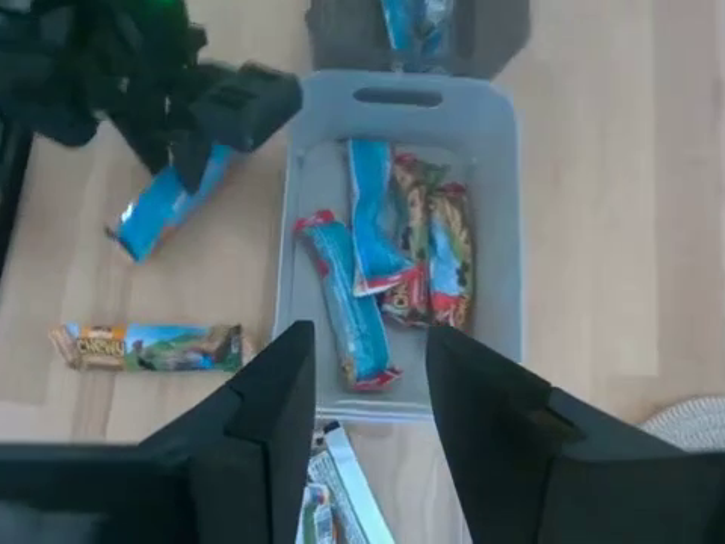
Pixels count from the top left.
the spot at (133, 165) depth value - 34.8 cm
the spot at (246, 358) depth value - 31.8 cm
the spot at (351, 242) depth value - 32.3 cm
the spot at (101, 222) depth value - 33.8 cm
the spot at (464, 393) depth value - 8.6 cm
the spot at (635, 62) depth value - 40.3 cm
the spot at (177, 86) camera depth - 25.1 cm
